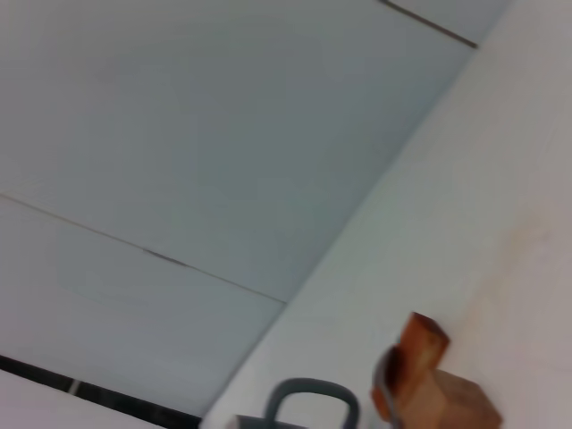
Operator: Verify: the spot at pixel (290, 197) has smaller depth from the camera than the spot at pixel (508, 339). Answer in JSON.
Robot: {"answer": false}
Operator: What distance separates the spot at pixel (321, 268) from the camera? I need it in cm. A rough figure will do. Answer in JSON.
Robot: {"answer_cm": 64}
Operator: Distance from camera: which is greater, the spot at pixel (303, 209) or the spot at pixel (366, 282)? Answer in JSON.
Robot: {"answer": "spot at pixel (303, 209)"}
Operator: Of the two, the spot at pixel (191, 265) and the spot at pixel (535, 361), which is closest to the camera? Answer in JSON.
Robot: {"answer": "spot at pixel (535, 361)"}
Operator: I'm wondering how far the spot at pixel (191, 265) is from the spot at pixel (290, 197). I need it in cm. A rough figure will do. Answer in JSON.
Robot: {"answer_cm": 19}
